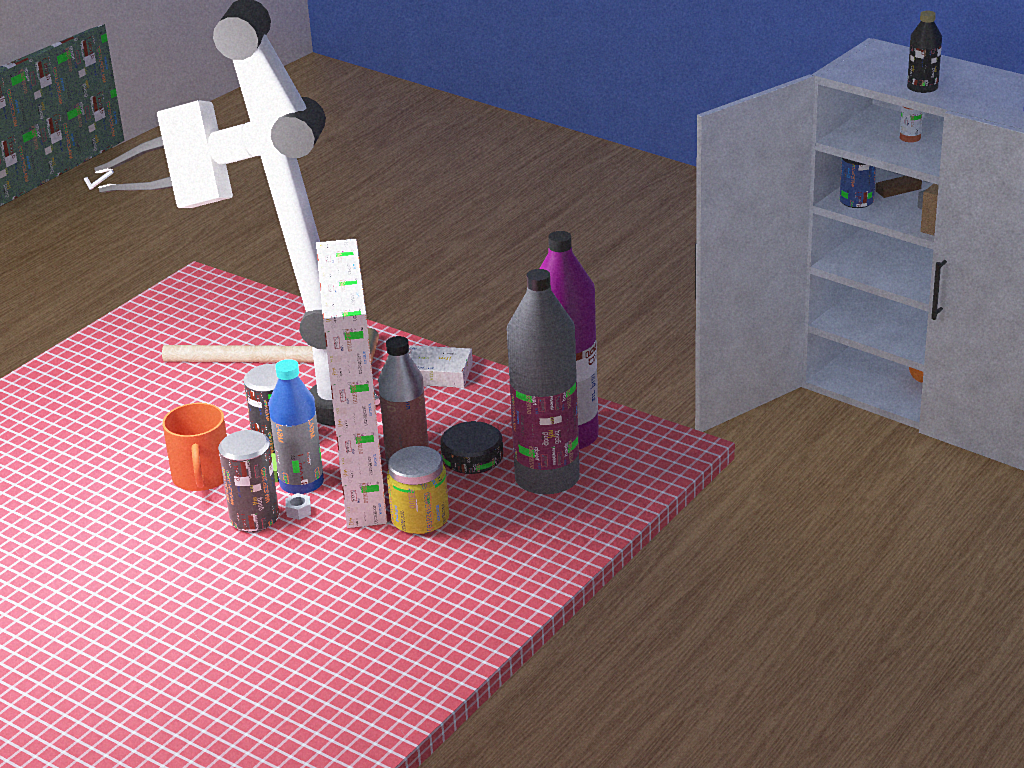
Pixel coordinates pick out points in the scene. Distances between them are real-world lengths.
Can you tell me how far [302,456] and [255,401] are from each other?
11.1 cm

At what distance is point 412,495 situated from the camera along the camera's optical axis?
97.75 inches

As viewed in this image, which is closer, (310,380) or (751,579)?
(310,380)

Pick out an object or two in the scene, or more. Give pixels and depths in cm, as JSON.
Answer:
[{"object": "box", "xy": [442, 365], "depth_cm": 282.0}, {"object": "nut", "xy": [298, 506], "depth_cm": 255.8}]

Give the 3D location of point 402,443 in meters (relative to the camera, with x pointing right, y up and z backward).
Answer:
(-0.148, -0.080, -2.621)

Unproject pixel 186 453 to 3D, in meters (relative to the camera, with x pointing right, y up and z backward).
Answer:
(-0.436, -0.093, -2.596)

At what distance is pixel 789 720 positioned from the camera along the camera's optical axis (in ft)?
11.56

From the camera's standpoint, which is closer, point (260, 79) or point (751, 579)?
point (260, 79)

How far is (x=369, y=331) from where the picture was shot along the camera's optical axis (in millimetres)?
2913

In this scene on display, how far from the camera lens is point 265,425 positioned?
264.5 centimetres

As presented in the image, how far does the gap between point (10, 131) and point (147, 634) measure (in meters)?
3.30

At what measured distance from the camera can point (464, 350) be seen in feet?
9.36

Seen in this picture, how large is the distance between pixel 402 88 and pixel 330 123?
0.31 m

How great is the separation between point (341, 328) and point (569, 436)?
35.9cm

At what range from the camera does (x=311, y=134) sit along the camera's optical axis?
2.50 meters

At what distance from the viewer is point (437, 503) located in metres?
2.50

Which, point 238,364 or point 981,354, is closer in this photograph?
point 238,364

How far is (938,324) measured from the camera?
411.0 cm
